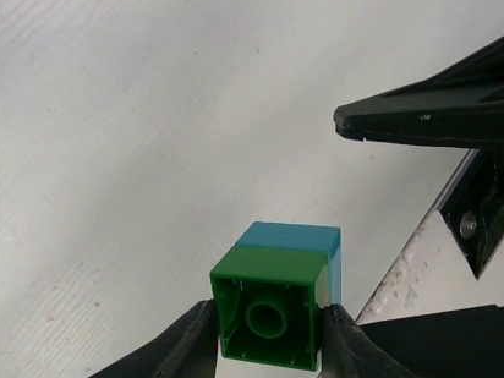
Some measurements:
Give your best guess for how wide the green brick is. Answer in mm. Answer in JSON.
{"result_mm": 31}
depth of the green brick
Answer in mm. Answer in JSON.
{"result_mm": 141}
